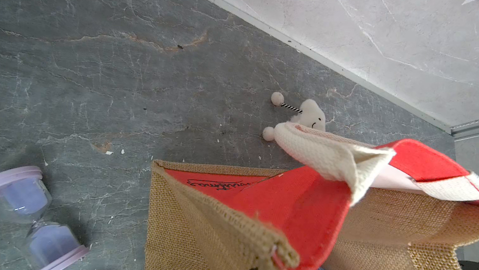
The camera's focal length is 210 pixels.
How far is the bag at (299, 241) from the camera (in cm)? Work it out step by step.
True span ≈ 29.5 cm
Opposite edges: (146, 241), (476, 241)
Span in pixels = 476 − 146 = 330 px
Depth = focal length × true span ÷ span in pixels = 210 × 29.5 ÷ 330 = 18.8 cm
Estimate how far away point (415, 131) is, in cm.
56.2
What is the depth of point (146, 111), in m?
0.286
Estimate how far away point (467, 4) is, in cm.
33.5
